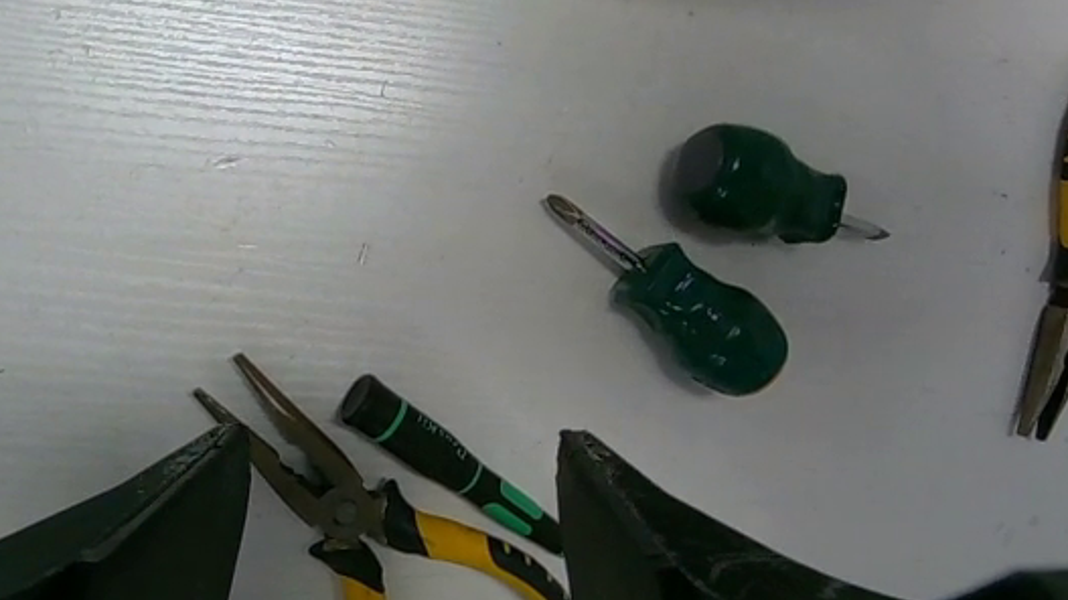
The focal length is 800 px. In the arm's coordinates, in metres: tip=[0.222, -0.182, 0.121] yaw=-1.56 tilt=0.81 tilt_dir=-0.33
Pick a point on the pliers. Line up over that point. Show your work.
Pliers: pixel (329, 499)
Spot straight below the gripper: (301, 365)
Gap right in the picture ~ 0.007 m
Gap up in the picture ~ -0.042 m
Picture right, in the arm's axes = (cos(yaw), sin(yaw)) = (cos(-1.56), sin(-1.56)) = (0.011, -1.000)
Picture up, in the arm's axes = (-sin(yaw), cos(yaw)) = (1.000, 0.011)
Move = gap right * picture right + gap up * picture up = 0.007 * (0.011, -1.000) + (-0.042) * (1.000, 0.011) = (-0.042, -0.007) m
Target = tip + move = (0.222, -0.182) + (-0.042, -0.007) = (0.180, -0.189) m
Length of the move = sqrt((-0.042)**2 + (-0.007)**2) = 0.043 m
Lined up before moving (within 0.02 m)? 0.043 >= 0.02, so no
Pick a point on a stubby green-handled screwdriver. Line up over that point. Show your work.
Stubby green-handled screwdriver: pixel (730, 343)
Spot straight below the gripper: (301, 365)
Gap right in the picture ~ 0.137 m
Gap up in the picture ~ 0.006 m
Picture right, in the arm's axes = (cos(yaw), sin(yaw)) = (cos(-1.56), sin(-1.56)) = (0.011, -1.000)
Picture up, in the arm's axes = (-sin(yaw), cos(yaw)) = (1.000, 0.011)
Move = gap right * picture right + gap up * picture up = 0.137 * (0.011, -1.000) + 0.006 * (1.000, 0.011) = (0.008, -0.137) m
Target = tip + move = (0.222, -0.182) + (0.008, -0.137) = (0.230, -0.319) m
Length of the move = sqrt(0.008**2 + (-0.137)**2) = 0.137 m
Lined up before moving (within 0.02 m)? 0.137 >= 0.02, so no
